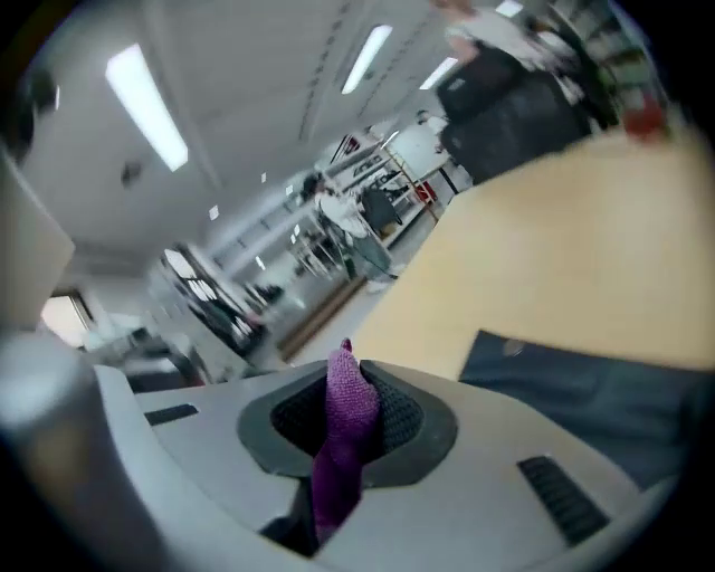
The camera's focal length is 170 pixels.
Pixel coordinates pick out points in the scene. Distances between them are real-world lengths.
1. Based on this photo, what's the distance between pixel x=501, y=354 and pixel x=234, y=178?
341.7 centimetres.
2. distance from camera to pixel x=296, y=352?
221.7 centimetres.
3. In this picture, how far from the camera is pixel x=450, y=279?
29.3 centimetres.
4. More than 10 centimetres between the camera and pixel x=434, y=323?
Yes.
